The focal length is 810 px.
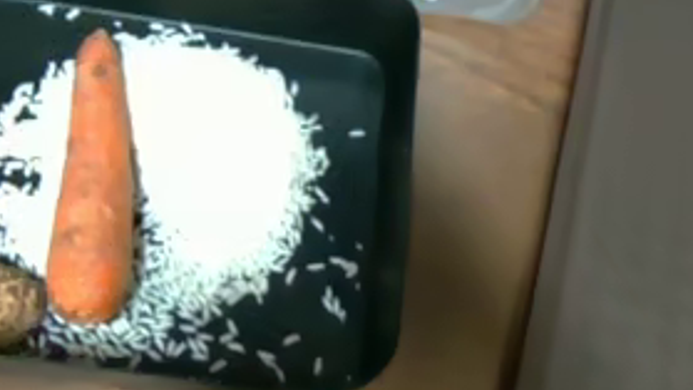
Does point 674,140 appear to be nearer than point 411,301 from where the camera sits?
No

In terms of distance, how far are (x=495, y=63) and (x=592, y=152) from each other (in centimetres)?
6.6

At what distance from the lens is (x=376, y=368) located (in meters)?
0.293

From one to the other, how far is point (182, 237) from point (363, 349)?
3.33 inches

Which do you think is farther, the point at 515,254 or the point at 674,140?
the point at 674,140

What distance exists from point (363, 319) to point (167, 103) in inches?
5.06

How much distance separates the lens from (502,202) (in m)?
0.354

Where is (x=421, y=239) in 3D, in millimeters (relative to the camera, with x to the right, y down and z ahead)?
(33, 19, 342)

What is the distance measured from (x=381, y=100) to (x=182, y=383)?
0.499ft

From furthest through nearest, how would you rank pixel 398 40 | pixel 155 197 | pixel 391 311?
pixel 398 40, pixel 155 197, pixel 391 311

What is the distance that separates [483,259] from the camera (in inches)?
13.38

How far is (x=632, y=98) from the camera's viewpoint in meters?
0.389

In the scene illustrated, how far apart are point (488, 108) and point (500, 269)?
8.4cm

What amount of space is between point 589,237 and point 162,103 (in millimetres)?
195

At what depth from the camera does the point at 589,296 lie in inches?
13.11

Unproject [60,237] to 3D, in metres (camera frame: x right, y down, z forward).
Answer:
(-0.100, 0.015, 0.297)

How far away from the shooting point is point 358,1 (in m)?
0.364

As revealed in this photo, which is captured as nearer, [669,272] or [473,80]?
[669,272]

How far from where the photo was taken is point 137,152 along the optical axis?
0.346 m

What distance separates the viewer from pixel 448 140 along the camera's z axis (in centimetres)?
36.8

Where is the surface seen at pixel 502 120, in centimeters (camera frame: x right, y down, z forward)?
(7.5, -3.5, 37.7)

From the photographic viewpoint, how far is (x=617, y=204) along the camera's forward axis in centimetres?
35.7

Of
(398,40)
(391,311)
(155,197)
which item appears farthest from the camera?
(398,40)
